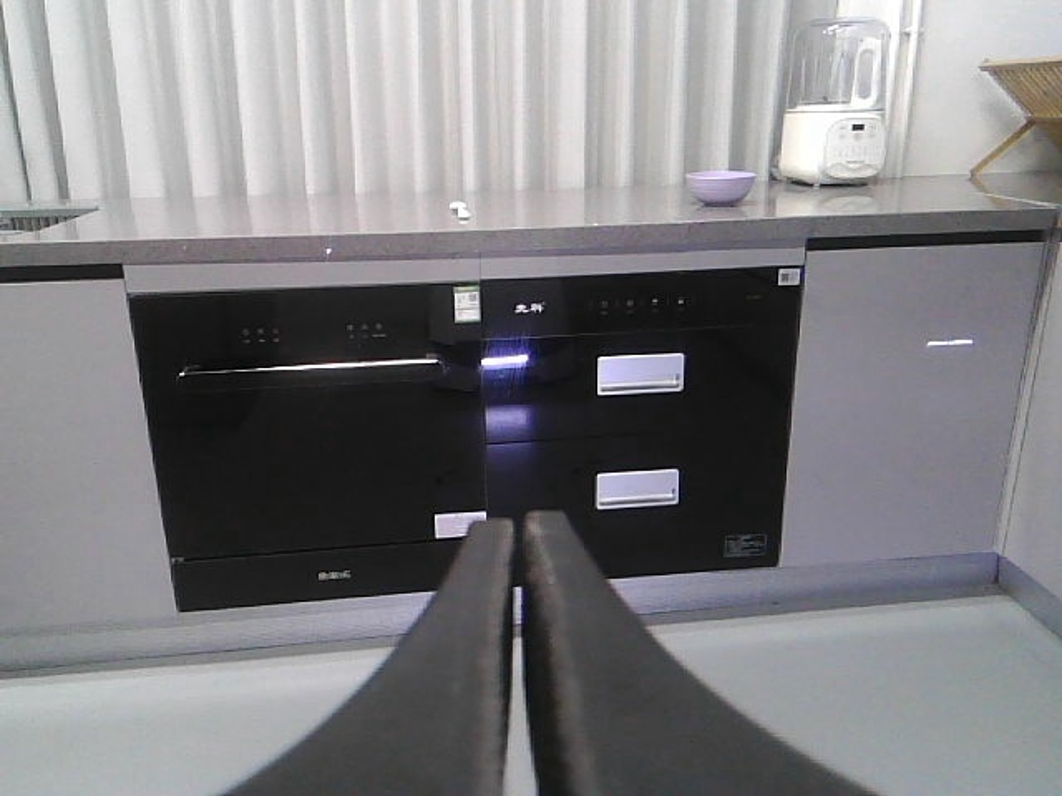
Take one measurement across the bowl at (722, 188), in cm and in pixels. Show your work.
Real size ≈ 11.3 cm
Edges: (689, 188), (750, 188)
Size in pixels = 750 - 689 = 61 px
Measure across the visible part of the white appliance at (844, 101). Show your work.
Real size ≈ 21.8 cm
Edges: (787, 100), (883, 103)
Size in pixels = sqrt((883 - 787)^2 + (103 - 100)^2) = 96 px
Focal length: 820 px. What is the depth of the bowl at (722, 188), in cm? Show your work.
Depth = focal length * real size / size in pixels = 820 * 11.3 / 61 = 151.9 cm
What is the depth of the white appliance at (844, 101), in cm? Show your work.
Depth = focal length * real size / size in pixels = 820 * 21.8 / 96 = 186.2 cm
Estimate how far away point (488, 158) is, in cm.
198.8
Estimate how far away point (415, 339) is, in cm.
143.1
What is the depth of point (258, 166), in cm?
193.2
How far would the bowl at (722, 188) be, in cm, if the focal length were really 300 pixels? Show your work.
Depth = focal length * real size / size in pixels = 300 * 11.3 / 61 = 55.6 cm
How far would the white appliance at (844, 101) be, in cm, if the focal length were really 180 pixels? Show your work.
Depth = focal length * real size / size in pixels = 180 * 21.8 / 96 = 40.9 cm
